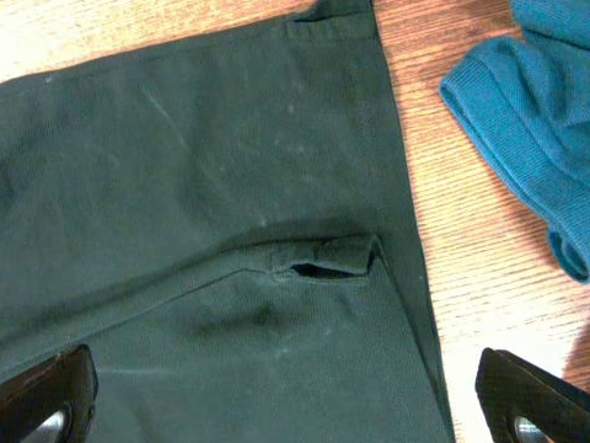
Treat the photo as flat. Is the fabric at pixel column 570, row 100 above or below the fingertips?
Above.
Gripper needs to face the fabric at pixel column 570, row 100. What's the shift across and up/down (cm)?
Right by 12.3 centimetres, up by 4.6 centimetres.
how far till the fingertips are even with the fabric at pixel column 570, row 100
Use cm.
11.3 centimetres.
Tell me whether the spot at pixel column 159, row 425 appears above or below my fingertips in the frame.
Below.
